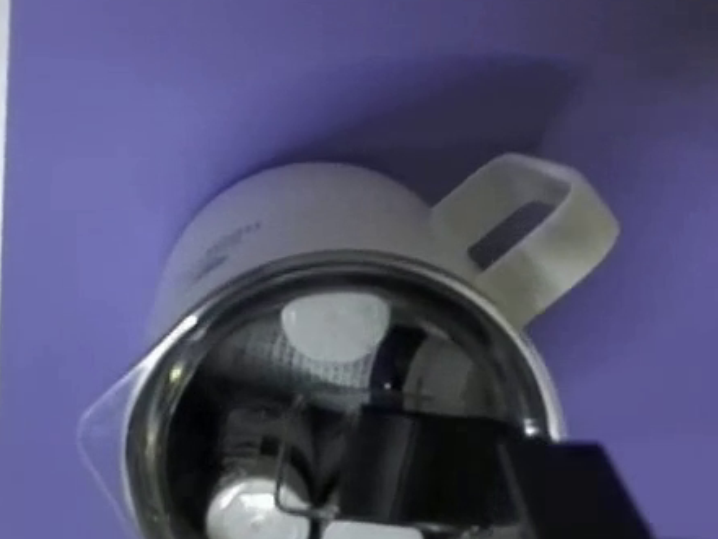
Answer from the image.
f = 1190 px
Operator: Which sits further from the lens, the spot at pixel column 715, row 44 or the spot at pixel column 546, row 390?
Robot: the spot at pixel column 715, row 44
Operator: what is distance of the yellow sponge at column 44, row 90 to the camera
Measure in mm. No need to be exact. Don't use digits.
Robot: no yellow sponge visible
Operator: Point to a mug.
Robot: column 305, row 210
